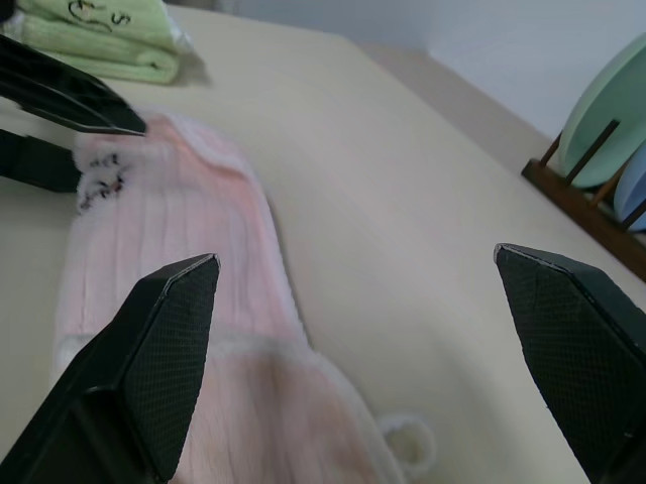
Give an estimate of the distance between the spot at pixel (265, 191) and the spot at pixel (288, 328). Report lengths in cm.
11.5 centimetres.

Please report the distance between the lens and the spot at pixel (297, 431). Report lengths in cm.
15.0 centimetres.

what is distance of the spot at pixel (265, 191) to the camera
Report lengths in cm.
27.9 centimetres.

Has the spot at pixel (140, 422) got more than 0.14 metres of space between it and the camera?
No.

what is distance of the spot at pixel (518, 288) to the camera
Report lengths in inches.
3.6 inches.

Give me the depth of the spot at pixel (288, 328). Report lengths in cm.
19.8 centimetres.

